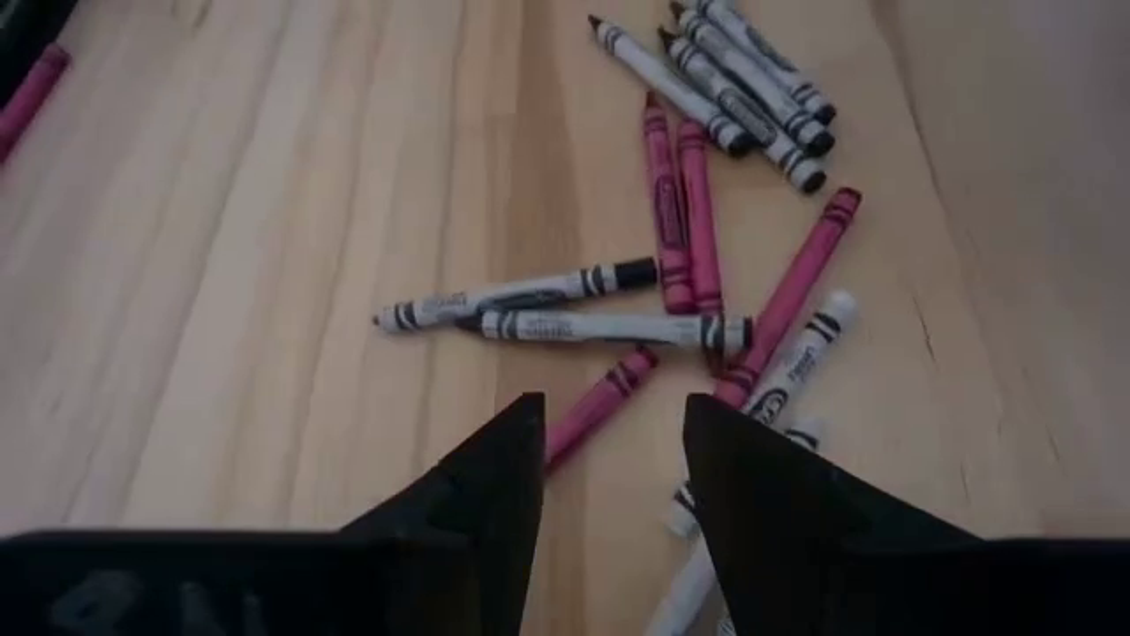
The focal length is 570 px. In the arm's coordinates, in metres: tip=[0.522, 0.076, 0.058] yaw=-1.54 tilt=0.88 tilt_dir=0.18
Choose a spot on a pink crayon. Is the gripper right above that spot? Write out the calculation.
Pink crayon: at (786, 301)
Spot straight below the gripper: (642, 488)
Error right in the picture ~ 0.046 m
Error up in the picture ~ 0.049 m
Picture right, in the arm's axes = (cos(yaw), sin(yaw)) = (cos(-1.54), sin(-1.54)) = (0.031, -1.000)
Picture up, in the arm's axes = (-sin(yaw), cos(yaw)) = (1.000, 0.031)
Move = error right * picture right + error up * picture up = 0.046 * (0.031, -1.000) + 0.049 * (1.000, 0.031) = (0.050, -0.044) m
Goal = tip + move = (0.522, 0.076) + (0.050, -0.044) = (0.572, 0.032) m
Length of the move = sqrt(0.050**2 + (-0.044)**2) = 0.067 m
Lined up (within 0.02 m)? 0.067 >= 0.02, so no
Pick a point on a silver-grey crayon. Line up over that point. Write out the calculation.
Silver-grey crayon: at (539, 292)
Spot straight below the gripper: (642, 488)
Error right in the picture ~ -0.026 m
Error up in the picture ~ 0.059 m
Picture right, in the arm's axes = (cos(yaw), sin(yaw)) = (cos(-1.54), sin(-1.54)) = (0.031, -1.000)
Picture up, in the arm's axes = (-sin(yaw), cos(yaw)) = (1.000, 0.031)
Move = error right * picture right + error up * picture up = -0.026 * (0.031, -1.000) + 0.059 * (1.000, 0.031) = (0.058, 0.028) m
Goal = tip + move = (0.522, 0.076) + (0.058, 0.028) = (0.580, 0.104) m
Length of the move = sqrt(0.058**2 + 0.028**2) = 0.064 m
Lined up before the move (within 0.02 m)? 0.064 >= 0.02, so no
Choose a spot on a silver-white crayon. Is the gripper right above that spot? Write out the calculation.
Silver-white crayon: at (814, 98)
Spot straight below the gripper: (642, 488)
Error right in the picture ~ 0.068 m
Error up in the picture ~ 0.122 m
Picture right, in the arm's axes = (cos(yaw), sin(yaw)) = (cos(-1.54), sin(-1.54)) = (0.031, -1.000)
Picture up, in the arm's axes = (-sin(yaw), cos(yaw)) = (1.000, 0.031)
Move = error right * picture right + error up * picture up = 0.068 * (0.031, -1.000) + 0.122 * (1.000, 0.031) = (0.124, -0.064) m
Goal = tip + move = (0.522, 0.076) + (0.124, -0.064) = (0.646, 0.012) m
Length of the move = sqrt(0.124**2 + (-0.064)**2) = 0.140 m
Lined up (within 0.02 m)? 0.140 >= 0.02, so no
